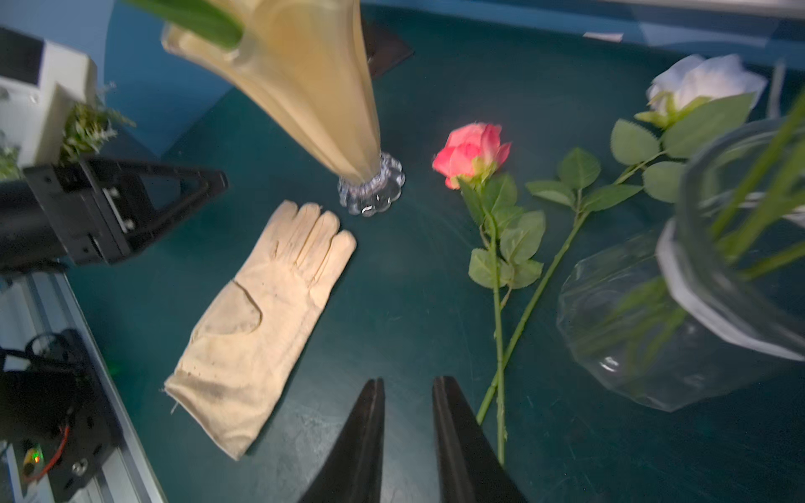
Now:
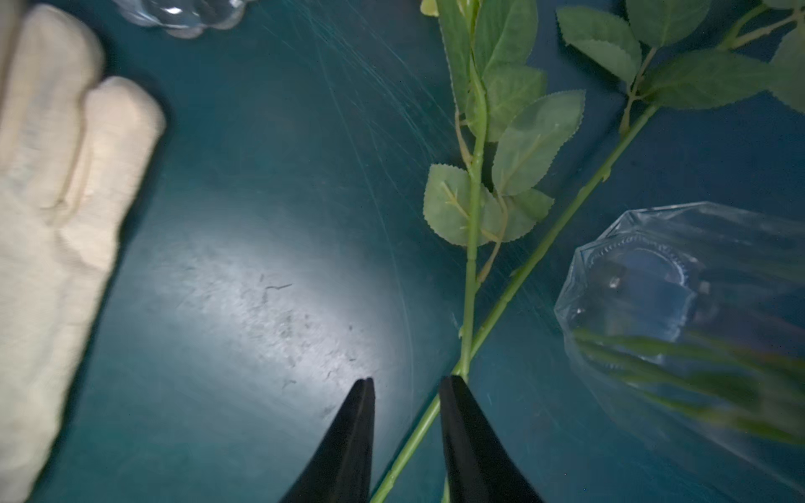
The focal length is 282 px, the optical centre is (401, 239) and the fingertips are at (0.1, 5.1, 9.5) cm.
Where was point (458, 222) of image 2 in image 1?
[486, 275]
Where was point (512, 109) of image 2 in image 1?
[507, 222]
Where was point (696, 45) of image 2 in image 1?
[600, 186]
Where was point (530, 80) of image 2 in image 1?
[516, 211]
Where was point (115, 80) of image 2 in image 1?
[343, 231]
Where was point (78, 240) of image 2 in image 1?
[315, 294]
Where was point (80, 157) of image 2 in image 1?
[324, 261]
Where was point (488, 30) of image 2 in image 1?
[490, 195]
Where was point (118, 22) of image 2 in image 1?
[346, 215]
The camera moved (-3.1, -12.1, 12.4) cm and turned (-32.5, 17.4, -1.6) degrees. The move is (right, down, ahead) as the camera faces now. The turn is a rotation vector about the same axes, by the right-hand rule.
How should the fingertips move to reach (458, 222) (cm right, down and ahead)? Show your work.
In image 1: (486, 275)
Lens distortion: small
Corrected for the turn = (486, 275) rotated by (32.5, -17.4, 1.6) degrees = (401, 108)
Disparity in y = 108 − 222 = -114 px
Pixels from centre = 108 − 239 = -131 px
Depth = (focal length × move down − pixels from centre × move ahead) ÷ disparity = (282 × (-12.1) − (-131) × 12.4) ÷ (-114) = (-3412.2 − (-1624.4)) ÷ (-114) = -1787.8 ÷ (-114) = 15.7 cm
Right of the camera = (x − centre x) × depth ÷ focal length = (458 − 401) × 15.7 ÷ 282 = 3.2 cm
Down from the camera = (y − centre y) × depth ÷ focal length = (222 − 239) × 15.7 ÷ 282 = -0.9 cm
Offset = (right, down, depth) − fingertips = (3.2, -0.9, 15.7) − (0.1, 5.1, 9.5) = (3.1, -6.0, 6.2) cm
If I closed now, would that point be between the fingertips? no
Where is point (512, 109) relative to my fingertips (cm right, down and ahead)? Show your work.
In image 1: (507, 222)
Lens distortion: small
Corrected for the turn = (507, 222) rotated by (32.5, -17.4, 1.6) degrees = (430, 45)
Disparity in x = 430 − 512 = -82 px
Pixels from centre = 430 − 401 = 29 px
Depth = (focal length × move right − pixels from centre × move ahead) ÷ disparity = (282 × (-3.1) − 29 × 12.4) ÷ (-82) = (-874.2 − 359.6) ÷ (-82) = -1233.8 ÷ (-82) = 15.0 cm
Right of the camera ≈ 5.9 cm
Down from the camera ≈ -6.5 cm
Offset = (right, down, depth) − fingertips = (5.9, -6.5, 15.0) − (0.1, 5.1, 9.5) = (5.8, -11.6, 5.5) cm
If I closed now, would that point be between the fingertips? no
